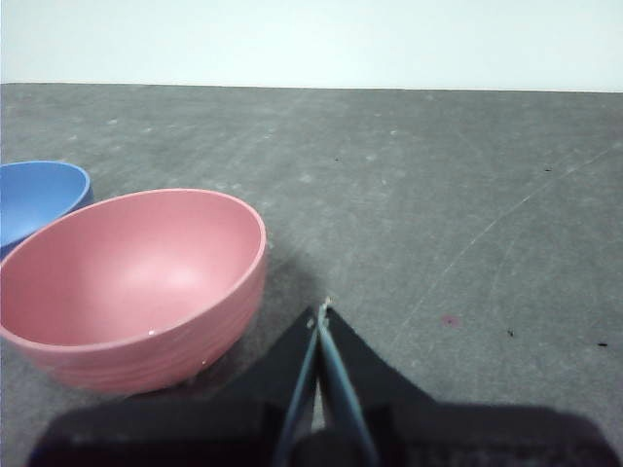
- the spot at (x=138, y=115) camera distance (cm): 68.0
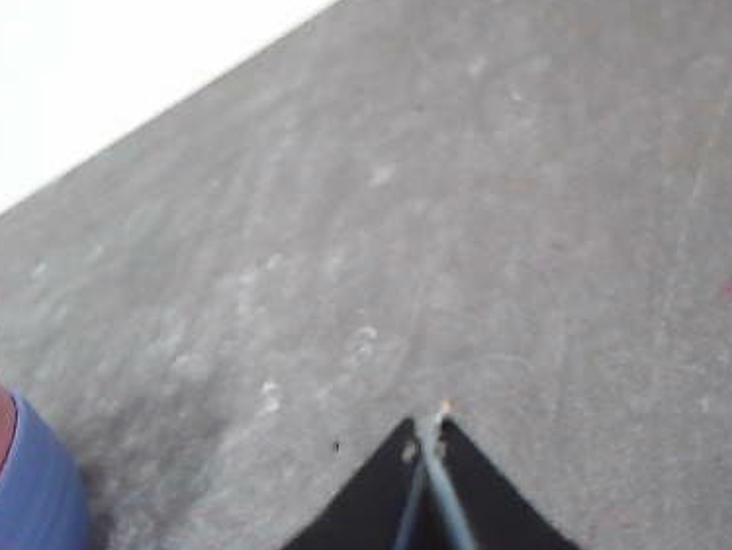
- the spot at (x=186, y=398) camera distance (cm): 43.2
